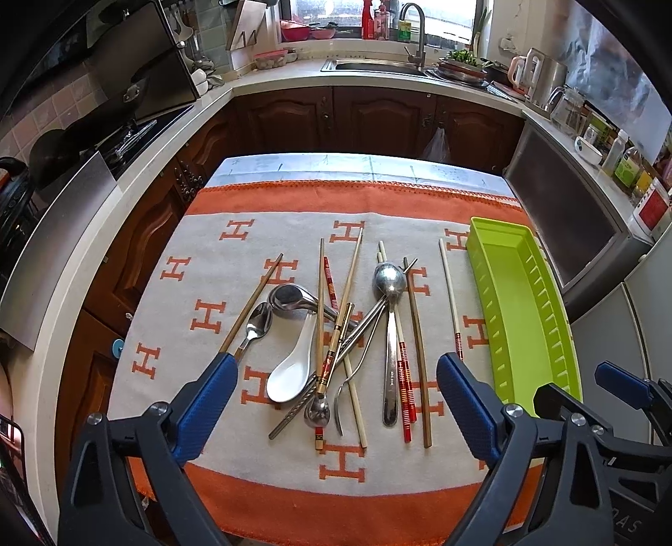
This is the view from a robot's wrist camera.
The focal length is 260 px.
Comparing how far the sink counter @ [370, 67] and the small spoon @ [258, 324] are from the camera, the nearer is the small spoon.
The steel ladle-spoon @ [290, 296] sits 29.3 cm from the camera.
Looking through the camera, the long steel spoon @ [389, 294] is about 29.6 cm away.
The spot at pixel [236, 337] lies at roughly 28.8 cm from the camera.
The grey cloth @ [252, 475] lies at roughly 20.2 cm from the camera.
